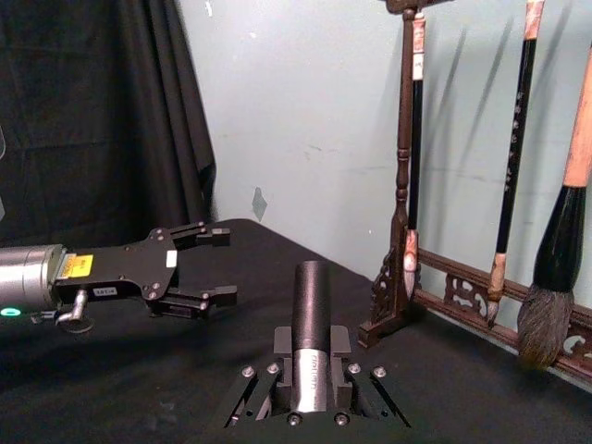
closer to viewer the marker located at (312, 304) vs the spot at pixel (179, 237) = marker located at (312, 304)
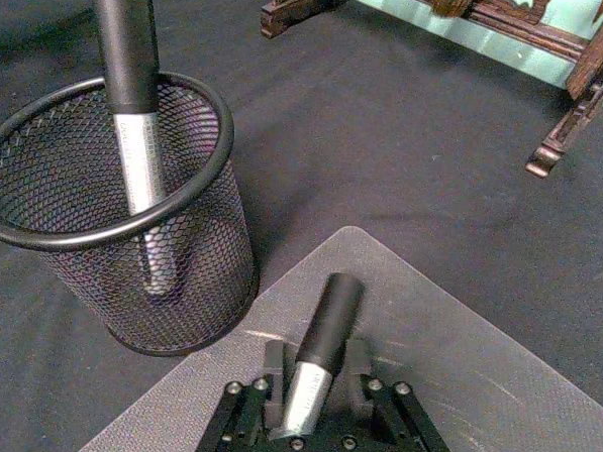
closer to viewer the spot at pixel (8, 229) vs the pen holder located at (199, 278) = spot at pixel (8, 229)
